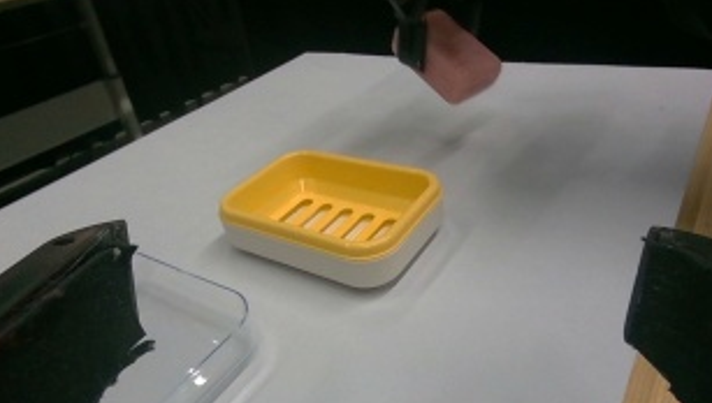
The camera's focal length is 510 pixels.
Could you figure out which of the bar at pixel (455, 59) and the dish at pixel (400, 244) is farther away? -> the bar
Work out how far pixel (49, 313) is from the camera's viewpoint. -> around 6.4 centimeters
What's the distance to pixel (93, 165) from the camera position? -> around 49.0 centimeters
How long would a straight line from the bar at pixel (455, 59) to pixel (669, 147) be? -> around 17.4 centimeters
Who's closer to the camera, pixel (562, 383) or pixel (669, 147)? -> pixel (562, 383)
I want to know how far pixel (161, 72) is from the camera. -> around 225.8 centimeters
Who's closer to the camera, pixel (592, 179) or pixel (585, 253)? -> pixel (585, 253)
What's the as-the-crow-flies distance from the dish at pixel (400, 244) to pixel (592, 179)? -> around 17.1 centimeters
